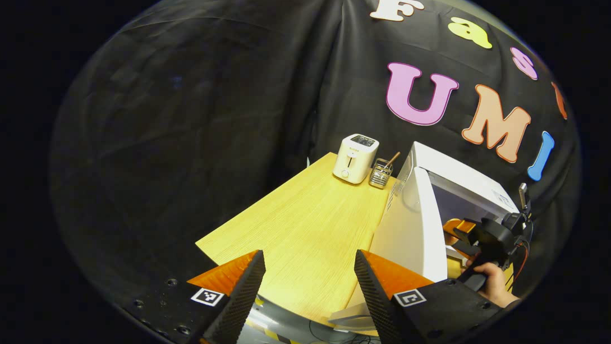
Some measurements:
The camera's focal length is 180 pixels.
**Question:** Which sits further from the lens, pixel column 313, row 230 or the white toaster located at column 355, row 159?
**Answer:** The white toaster located at column 355, row 159

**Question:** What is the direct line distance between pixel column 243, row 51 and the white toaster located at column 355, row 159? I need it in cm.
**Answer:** 58 cm

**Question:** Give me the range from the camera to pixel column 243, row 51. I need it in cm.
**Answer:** 41 cm

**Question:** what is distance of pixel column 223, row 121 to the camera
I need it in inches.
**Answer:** 19 in

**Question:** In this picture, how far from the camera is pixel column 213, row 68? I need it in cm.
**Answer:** 37 cm

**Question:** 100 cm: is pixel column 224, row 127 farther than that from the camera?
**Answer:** No

